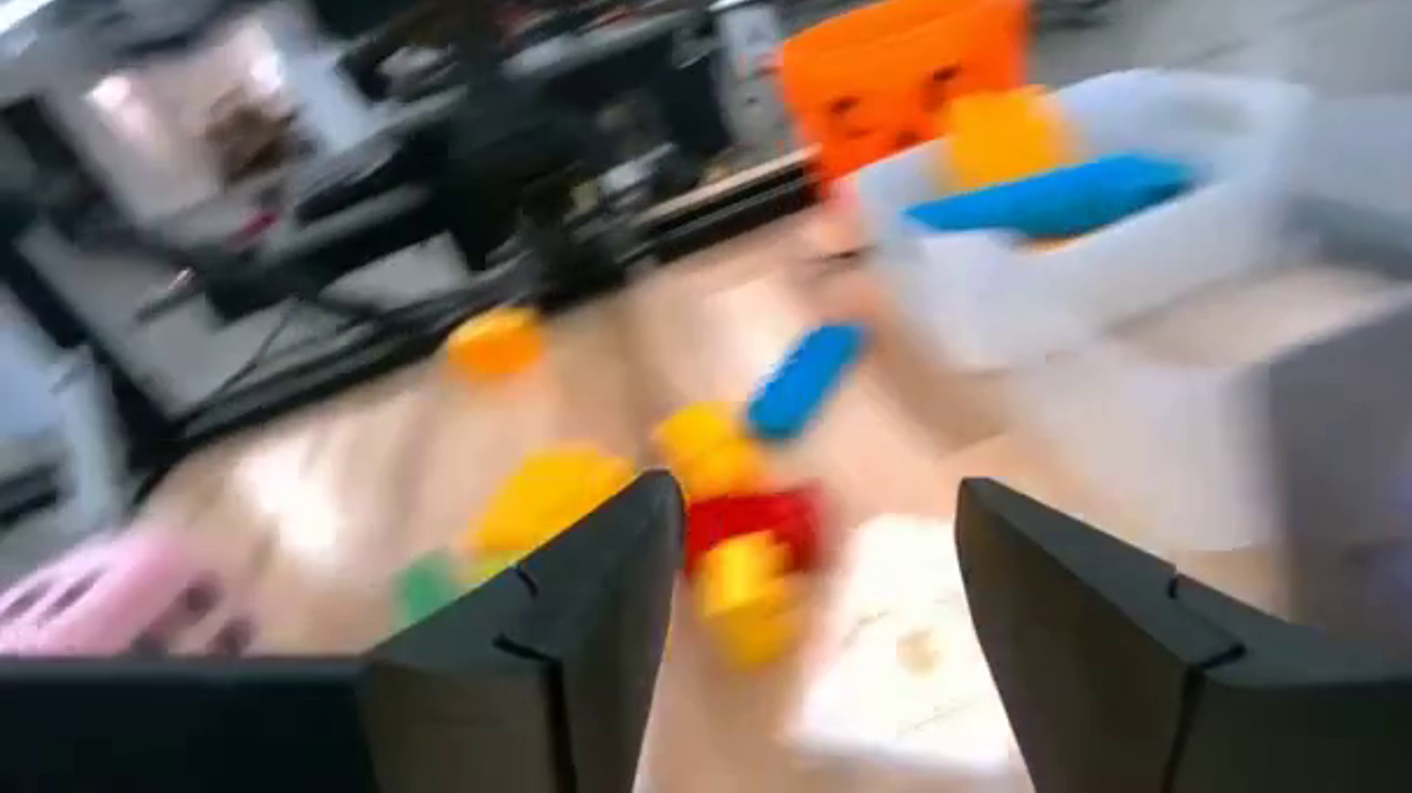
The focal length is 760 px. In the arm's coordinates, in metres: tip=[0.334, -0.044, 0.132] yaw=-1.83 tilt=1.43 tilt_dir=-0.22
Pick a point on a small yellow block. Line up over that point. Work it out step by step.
Small yellow block: at (750, 609)
Going straight down, the gripper lands: below the image
Gap right in the image ≈ -0.047 m
Gap up in the image ≈ 0.104 m
Image right, in the arm's axes = (cos(yaw), sin(yaw)) = (cos(-1.83), sin(-1.83)) = (-0.256, -0.967)
Image up, in the arm's axes = (-sin(yaw), cos(yaw)) = (0.967, -0.256)
Move = gap right · image right + gap up · image up = -0.047 · (-0.256, -0.967) + 0.104 · (0.967, -0.256) = (0.113, 0.019) m
New position = tip + move = (0.334, -0.044) + (0.113, 0.019) = (0.447, -0.025) m
Length of the move = √(0.113² + 0.019²) = 0.115 m
Lined up already (within 0.02 m)? 0.115 ≥ 0.02, so no
